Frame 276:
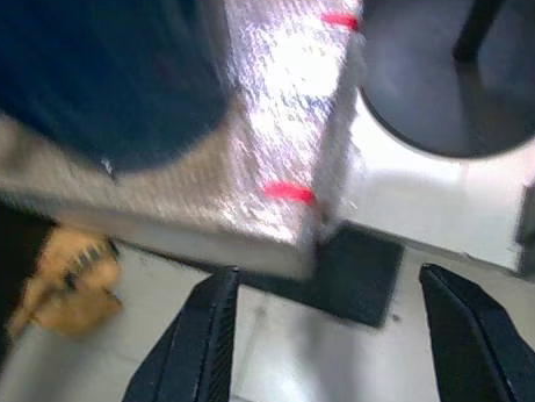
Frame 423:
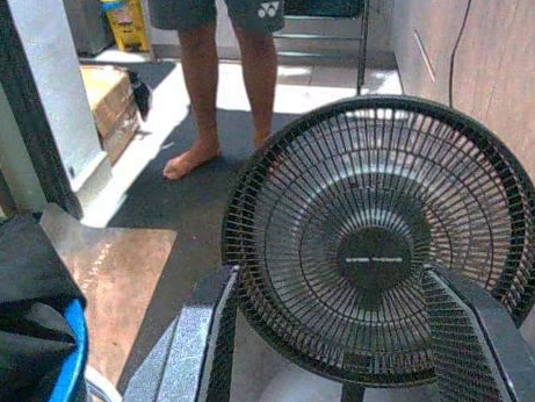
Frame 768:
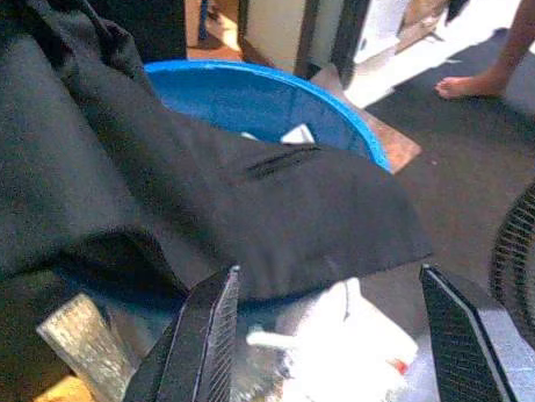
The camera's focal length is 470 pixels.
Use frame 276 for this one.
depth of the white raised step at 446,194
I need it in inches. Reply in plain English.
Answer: Somewhere near 27.3 inches.
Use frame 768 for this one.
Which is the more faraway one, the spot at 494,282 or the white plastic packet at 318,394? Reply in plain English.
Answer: The white plastic packet at 318,394, by depth.
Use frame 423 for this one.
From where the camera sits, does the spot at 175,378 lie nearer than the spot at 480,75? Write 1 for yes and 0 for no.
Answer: 1
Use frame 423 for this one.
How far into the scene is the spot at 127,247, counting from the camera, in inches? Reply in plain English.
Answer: 45.3 inches from the camera.
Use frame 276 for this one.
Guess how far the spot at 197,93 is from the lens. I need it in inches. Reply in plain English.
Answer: Looks like 18.4 inches.
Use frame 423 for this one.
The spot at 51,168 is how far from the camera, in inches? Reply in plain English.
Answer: 44.9 inches, roughly.
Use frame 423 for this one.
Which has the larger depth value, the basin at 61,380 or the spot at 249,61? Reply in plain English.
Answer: The spot at 249,61 is farther.
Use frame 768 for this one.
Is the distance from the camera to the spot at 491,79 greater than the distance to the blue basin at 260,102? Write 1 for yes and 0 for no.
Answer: 1
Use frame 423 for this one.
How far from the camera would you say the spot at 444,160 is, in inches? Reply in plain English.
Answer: Somewhere near 17.9 inches.
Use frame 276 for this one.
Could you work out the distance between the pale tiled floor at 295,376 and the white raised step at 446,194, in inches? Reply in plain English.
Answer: Looks like 13.9 inches.
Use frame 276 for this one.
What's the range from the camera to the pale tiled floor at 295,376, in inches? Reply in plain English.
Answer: Its depth is about 27.1 inches.
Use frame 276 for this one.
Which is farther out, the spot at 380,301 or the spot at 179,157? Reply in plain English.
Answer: The spot at 380,301 is further.
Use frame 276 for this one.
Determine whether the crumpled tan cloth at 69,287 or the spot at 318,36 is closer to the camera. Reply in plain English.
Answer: The spot at 318,36 is nearer.
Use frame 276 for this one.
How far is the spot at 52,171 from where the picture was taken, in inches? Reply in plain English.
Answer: 20.5 inches from the camera.
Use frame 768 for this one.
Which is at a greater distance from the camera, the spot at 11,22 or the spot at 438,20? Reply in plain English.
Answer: Probably the spot at 438,20.
